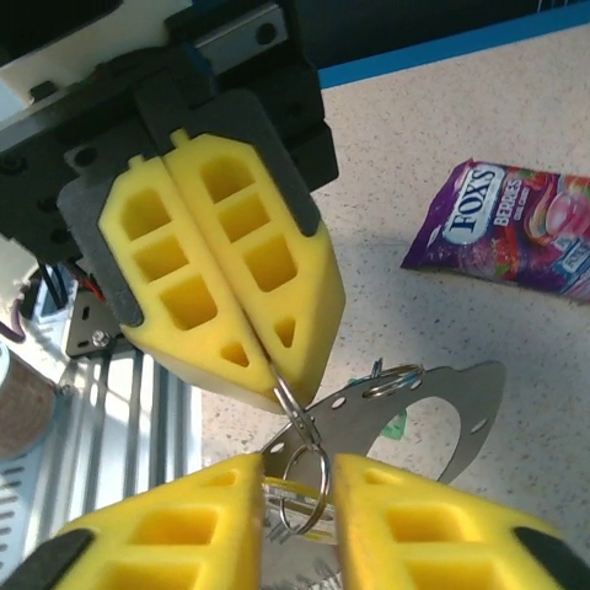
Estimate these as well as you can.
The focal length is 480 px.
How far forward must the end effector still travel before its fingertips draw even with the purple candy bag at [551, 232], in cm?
28.3 cm
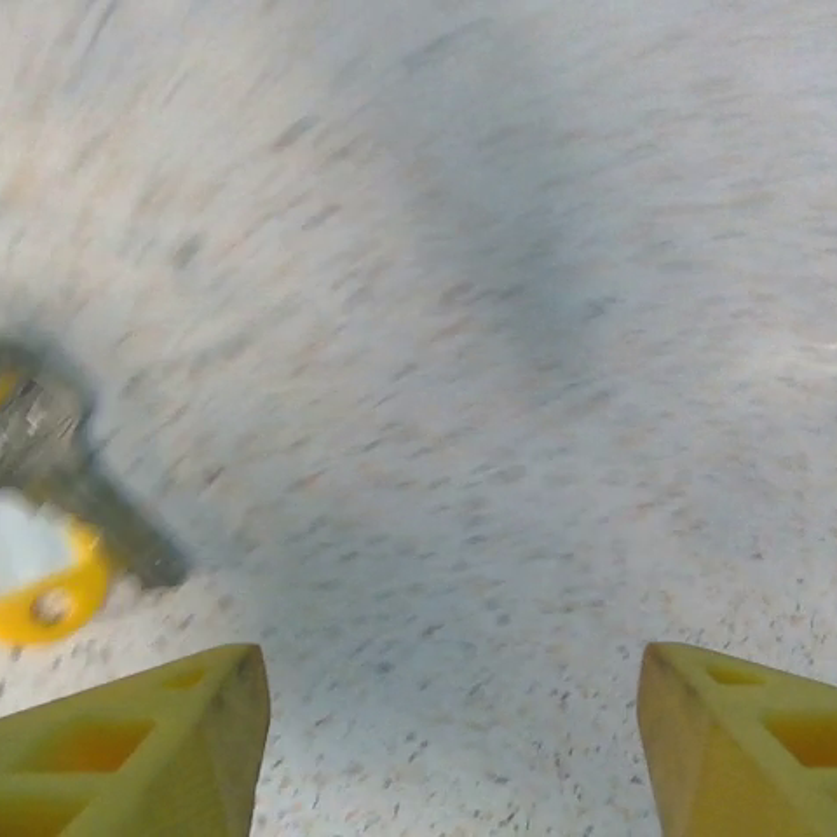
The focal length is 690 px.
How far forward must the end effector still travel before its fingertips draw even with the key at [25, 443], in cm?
3.2 cm
